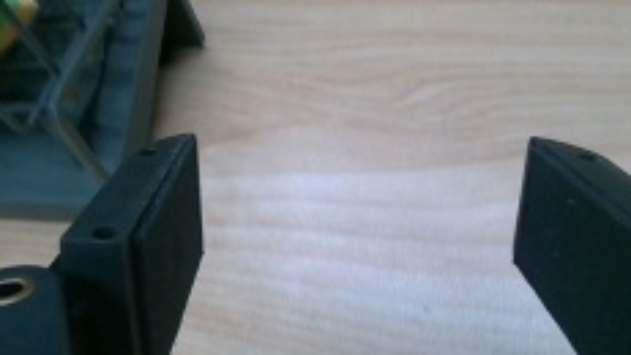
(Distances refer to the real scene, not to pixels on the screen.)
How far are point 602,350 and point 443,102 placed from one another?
0.14 m

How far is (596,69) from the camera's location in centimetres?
20.8

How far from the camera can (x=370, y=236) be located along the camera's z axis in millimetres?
193

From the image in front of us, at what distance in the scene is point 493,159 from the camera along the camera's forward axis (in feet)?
0.65

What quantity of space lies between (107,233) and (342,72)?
174 mm

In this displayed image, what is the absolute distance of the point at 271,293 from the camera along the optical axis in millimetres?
189

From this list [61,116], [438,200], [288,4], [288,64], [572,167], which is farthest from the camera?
[288,4]

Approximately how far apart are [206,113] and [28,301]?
0.591 ft

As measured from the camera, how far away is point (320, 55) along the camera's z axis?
0.24 metres

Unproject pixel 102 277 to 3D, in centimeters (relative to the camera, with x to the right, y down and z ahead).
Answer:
(-2.5, 1.2, 7.1)

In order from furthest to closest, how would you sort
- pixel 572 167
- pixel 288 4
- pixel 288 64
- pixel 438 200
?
pixel 288 4, pixel 288 64, pixel 438 200, pixel 572 167

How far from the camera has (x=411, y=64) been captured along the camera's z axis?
230mm

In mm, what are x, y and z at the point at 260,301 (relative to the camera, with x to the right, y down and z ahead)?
(-17, 39, 188)

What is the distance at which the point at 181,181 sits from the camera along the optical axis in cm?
9.3

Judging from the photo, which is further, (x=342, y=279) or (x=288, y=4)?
(x=288, y=4)

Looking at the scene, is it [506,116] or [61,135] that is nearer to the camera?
[61,135]

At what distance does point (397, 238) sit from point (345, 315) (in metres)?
0.03

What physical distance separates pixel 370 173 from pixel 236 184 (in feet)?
0.16

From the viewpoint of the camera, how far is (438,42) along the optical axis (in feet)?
0.76

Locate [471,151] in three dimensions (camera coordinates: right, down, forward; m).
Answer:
(0.053, -0.009, 0.202)

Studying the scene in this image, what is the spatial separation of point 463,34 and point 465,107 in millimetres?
38

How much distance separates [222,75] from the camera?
0.25m
